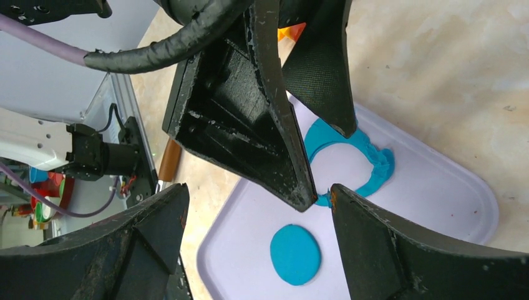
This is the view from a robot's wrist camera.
Query: Which side of centre, right or left, is the only one the dough is present in?
Result: right
Query: From the wrist camera's view, if the gripper slides left, is it moving toward or away from the dough?
Result: away from
